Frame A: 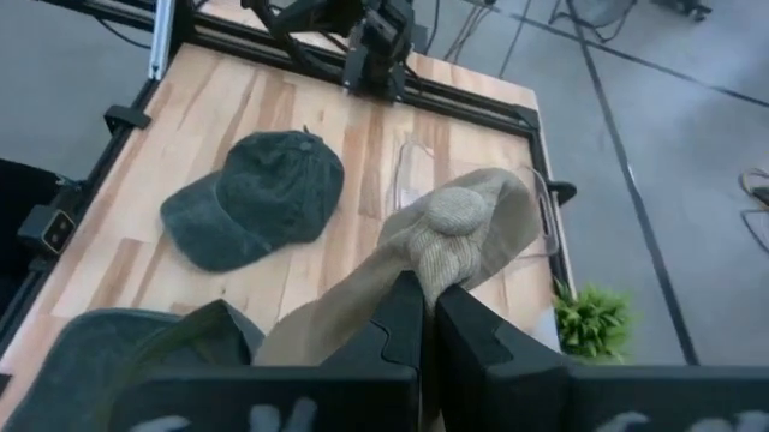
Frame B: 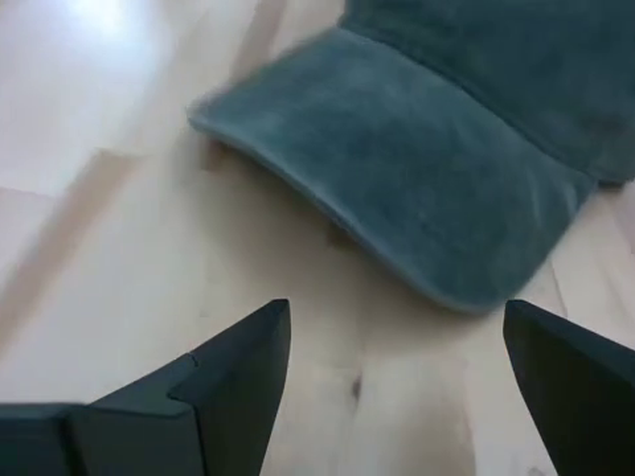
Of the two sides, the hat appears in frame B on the right.
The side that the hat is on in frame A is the left.
